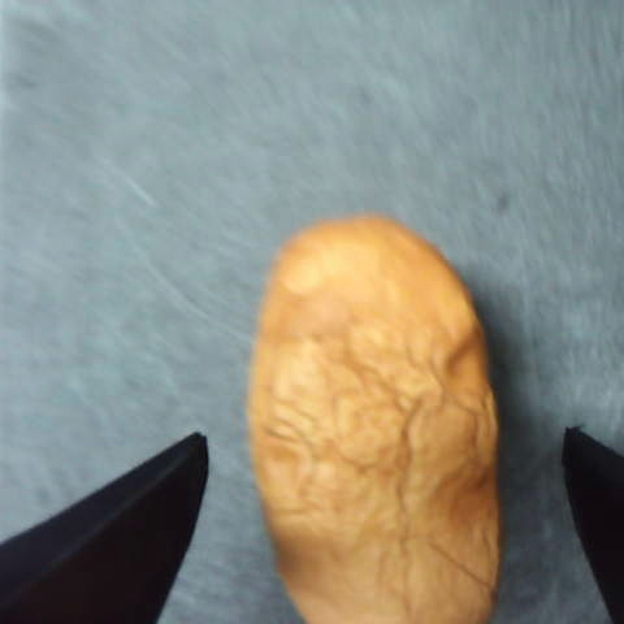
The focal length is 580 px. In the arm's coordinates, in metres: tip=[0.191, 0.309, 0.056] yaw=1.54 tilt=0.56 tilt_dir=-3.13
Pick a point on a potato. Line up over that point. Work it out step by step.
Potato: pixel (375, 429)
Spot straight below the gripper: (389, 450)
Error right in the image ≈ -0.002 m
Error up in the image ≈ 0.005 m
Image right, in the arm's axes = (cos(yaw), sin(yaw)) = (cos(1.54), sin(1.54)) = (0.031, 1.000)
Image up, in the arm's axes = (-sin(yaw), cos(yaw)) = (-1.000, 0.031)
Move = error right × image right + error up × image up = -0.002 × (0.031, 1.000) + 0.005 × (-1.000, 0.031) = (-0.005, -0.002) m
Goal = tip + move = (0.191, 0.309) + (-0.005, -0.002) = (0.186, 0.307) m
Distance to move = √((-0.005)² + (-0.002)²) = 0.005 m
Lined up already (within 0.02 m)? 0.005 < 0.02, so yes
